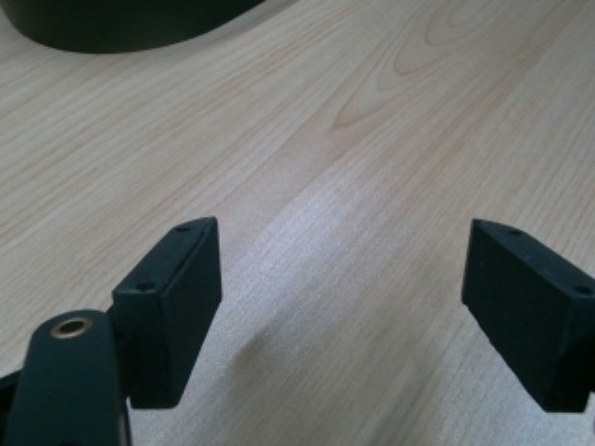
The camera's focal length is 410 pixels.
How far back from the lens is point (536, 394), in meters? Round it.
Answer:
approximately 0.07 m
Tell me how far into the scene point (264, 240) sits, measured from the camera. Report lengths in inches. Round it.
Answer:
approximately 5 in
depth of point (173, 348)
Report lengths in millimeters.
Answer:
approximately 69 mm
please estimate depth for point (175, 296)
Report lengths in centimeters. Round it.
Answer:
approximately 7 cm
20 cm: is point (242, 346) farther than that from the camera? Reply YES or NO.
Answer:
NO
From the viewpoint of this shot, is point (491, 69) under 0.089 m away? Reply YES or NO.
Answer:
NO
